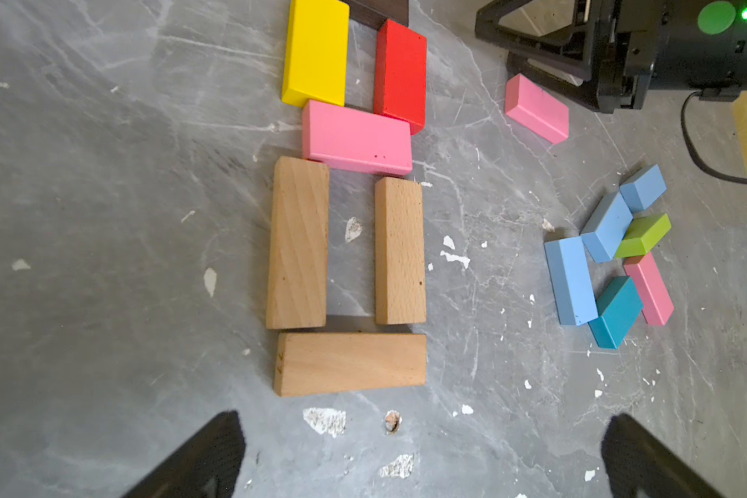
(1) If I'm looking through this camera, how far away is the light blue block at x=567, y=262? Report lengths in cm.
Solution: 27.7 cm
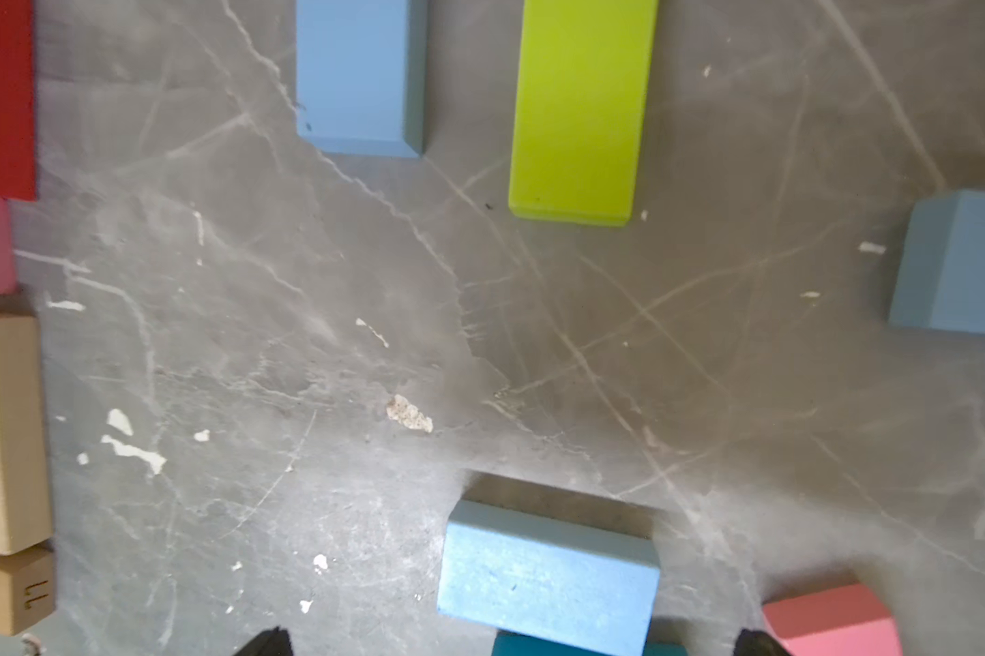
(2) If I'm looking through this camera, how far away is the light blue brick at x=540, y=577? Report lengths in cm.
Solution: 13.1 cm
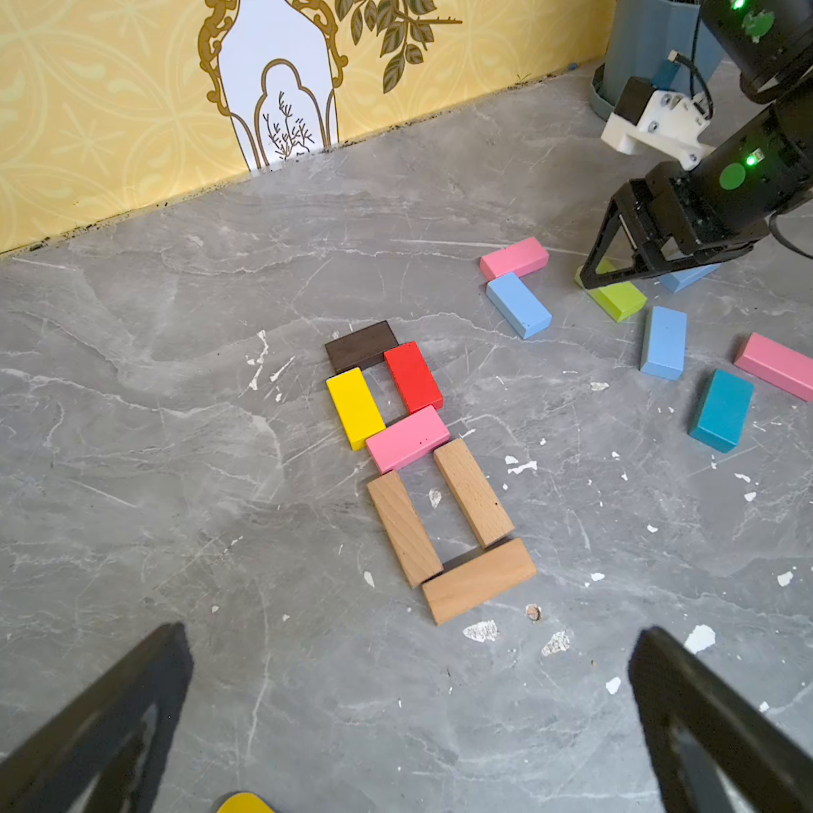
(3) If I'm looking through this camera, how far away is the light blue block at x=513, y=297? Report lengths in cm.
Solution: 41.3 cm
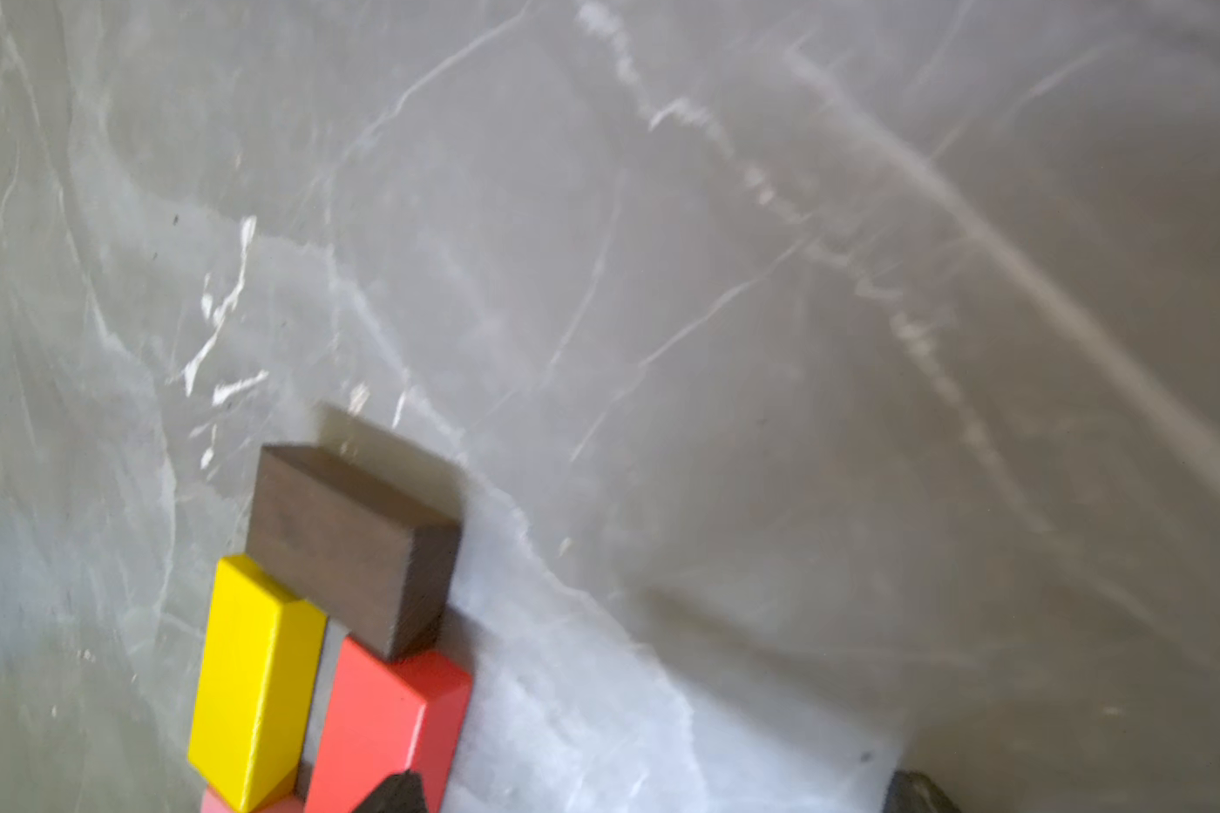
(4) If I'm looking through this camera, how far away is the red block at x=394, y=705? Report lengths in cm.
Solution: 12.9 cm
